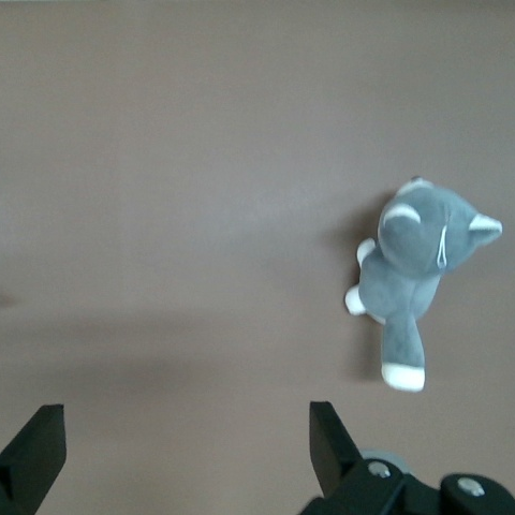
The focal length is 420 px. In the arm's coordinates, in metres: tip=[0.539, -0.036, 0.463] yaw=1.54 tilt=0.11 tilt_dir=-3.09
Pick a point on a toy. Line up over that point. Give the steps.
Toy: pixel (430, 231)
Where the gripper would land: (208, 298)
Error right in the picture ≈ 0.264 m
Error up in the picture ≈ 0.087 m
Picture right, in the arm's axes = (cos(yaw), sin(yaw)) = (cos(1.54), sin(1.54)) = (0.031, 1.000)
Picture up, in the arm's axes = (-sin(yaw), cos(yaw)) = (-1.000, 0.031)
Move = error right × picture right + error up × picture up = 0.264 × (0.031, 1.000) + 0.087 × (-1.000, 0.031) = (-0.079, 0.267) m
New position = tip + move = (0.539, -0.036) + (-0.079, 0.267) = (0.460, 0.231) m
Distance to move = √((-0.079)² + 0.267²) = 0.278 m
Lined up already (within 0.02 m)? 0.278 ≥ 0.02, so no
